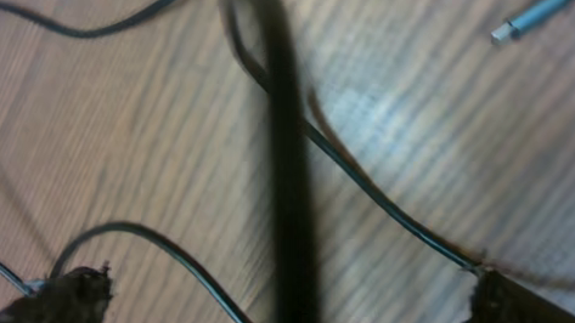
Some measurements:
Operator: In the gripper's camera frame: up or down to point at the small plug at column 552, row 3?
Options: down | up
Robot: up
